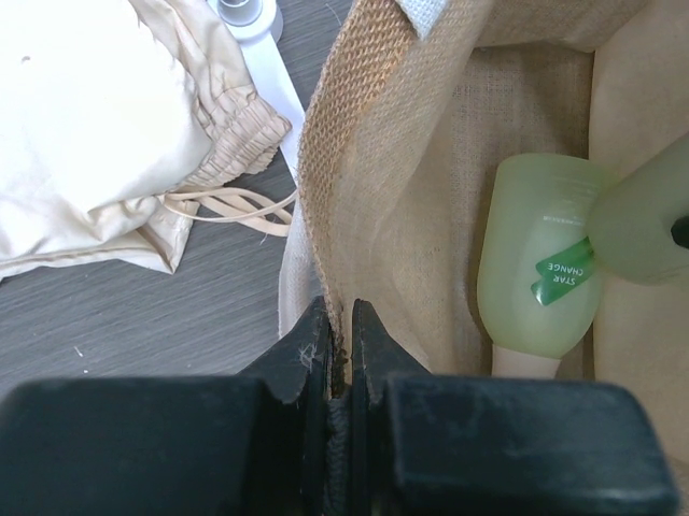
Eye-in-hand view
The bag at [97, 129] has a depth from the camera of 10 inches.
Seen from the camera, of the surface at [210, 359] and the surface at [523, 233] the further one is the surface at [210, 359].
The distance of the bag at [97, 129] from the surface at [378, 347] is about 9 inches.
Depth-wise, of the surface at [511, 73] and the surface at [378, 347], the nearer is the surface at [378, 347].
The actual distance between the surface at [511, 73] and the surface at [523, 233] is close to 6 inches.
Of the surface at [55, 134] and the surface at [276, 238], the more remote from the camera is the surface at [276, 238].
